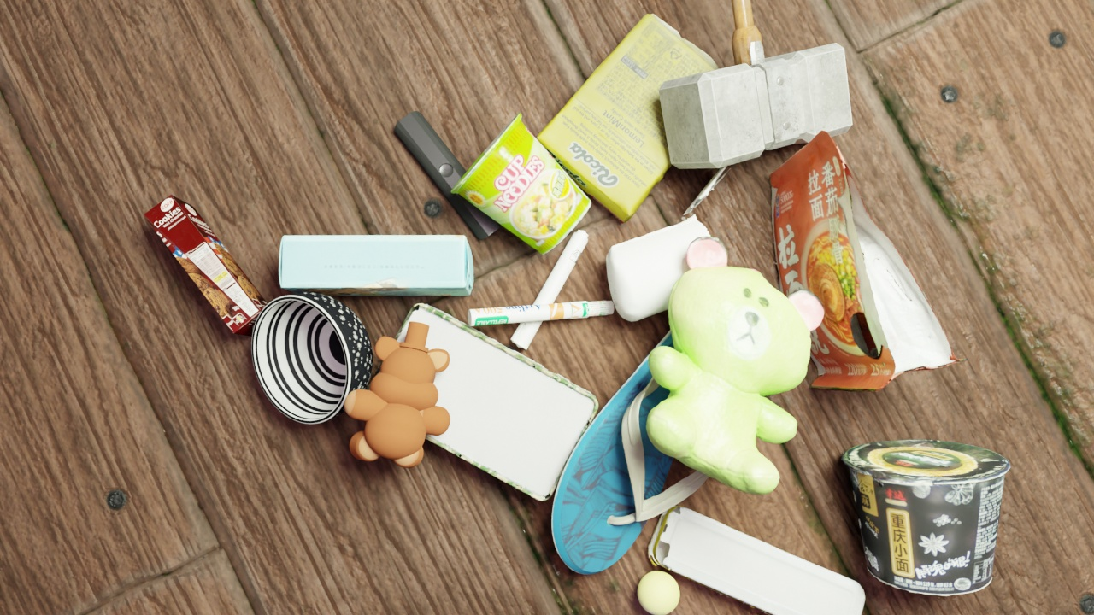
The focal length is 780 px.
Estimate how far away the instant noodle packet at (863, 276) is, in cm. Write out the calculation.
Endpoints: (780, 165), (889, 381)
True size ≈ 22.1 cm
Size in the image = sqrt((889 - 780)^2 + (381 - 165)^2) = 242 px
Distance from the camera = focal length * true size / size in the image = 780 * 22.1 / 242 = 71.2 cm
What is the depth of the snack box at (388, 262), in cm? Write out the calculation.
Endpoints: (278, 265), (473, 265)
True size ≈ 18.6 cm
Size in the image = 473 - 278 = 195 px
Distance from the camera = focal length * true size / size in the image = 780 * 18.6 / 195 = 74.4 cm
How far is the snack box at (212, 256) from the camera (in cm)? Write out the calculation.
Endpoints: (160, 201), (252, 322)
True size ≈ 14.6 cm
Size in the image = sqrt((252 - 160)^2 + (322 - 201)^2) = 152 px
Distance from the camera = focal length * true size / size in the image = 780 * 14.6 / 152 = 74.9 cm
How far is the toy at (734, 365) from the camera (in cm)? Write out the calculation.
Endpoints: (762, 274), (692, 468)
True size ≈ 18.0 cm
Size in the image = sqrt((762 - 692)^2 + (468 - 274)^2) = 206 px
Distance from the camera = focal length * true size / size in the image = 780 * 18.0 / 206 = 68.2 cm
